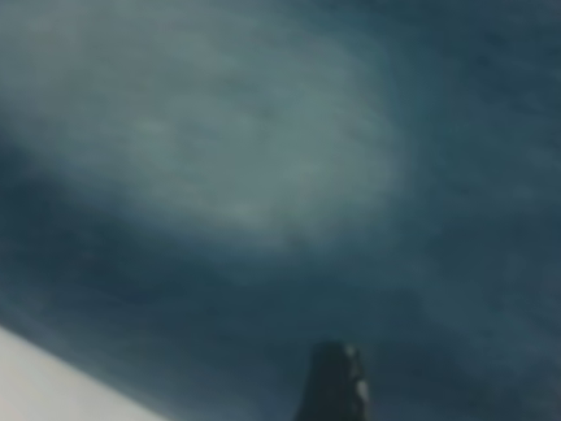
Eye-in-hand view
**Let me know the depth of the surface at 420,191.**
28.9 centimeters

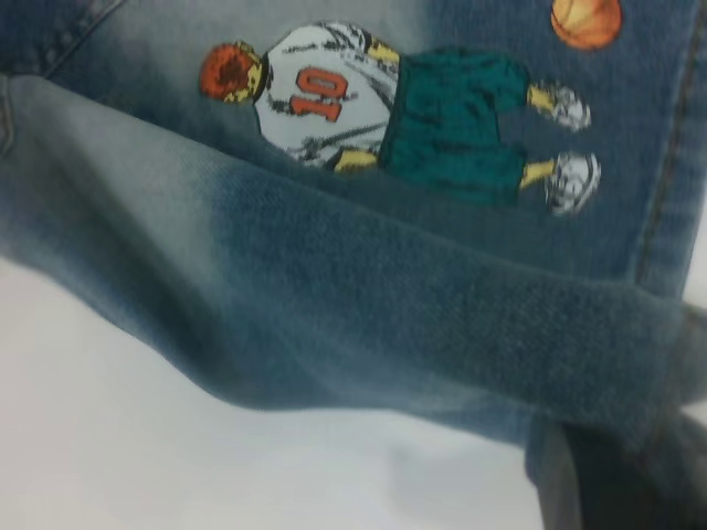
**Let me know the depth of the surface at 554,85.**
28.0 centimeters

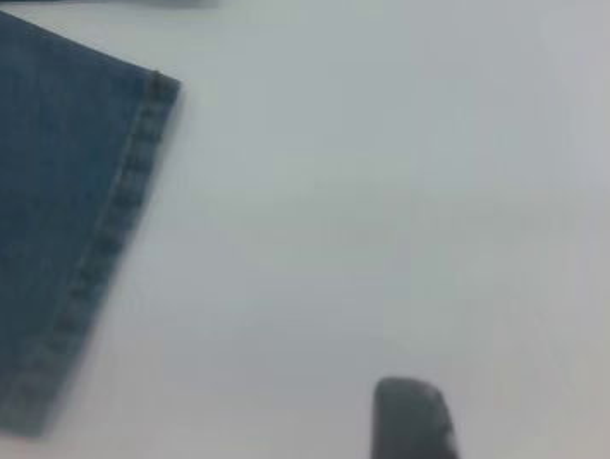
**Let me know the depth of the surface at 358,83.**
51.7 centimeters

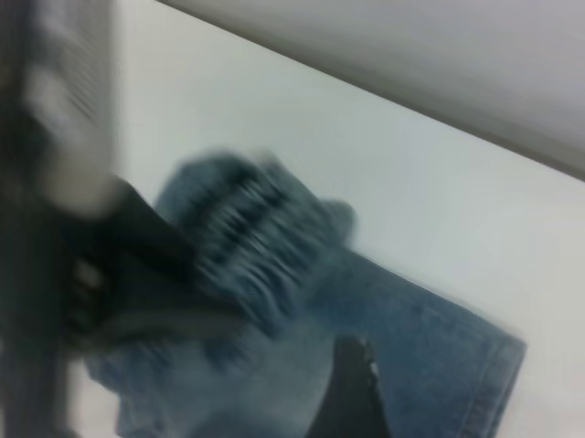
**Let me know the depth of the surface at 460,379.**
44.2 centimeters

